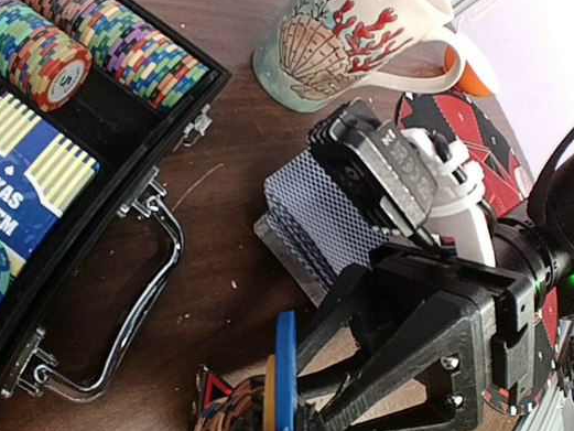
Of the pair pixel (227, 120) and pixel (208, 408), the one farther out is pixel (227, 120).
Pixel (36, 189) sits 5.4 in from the camera.
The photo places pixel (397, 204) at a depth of 5.4 in.
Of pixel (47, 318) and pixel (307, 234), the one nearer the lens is pixel (47, 318).
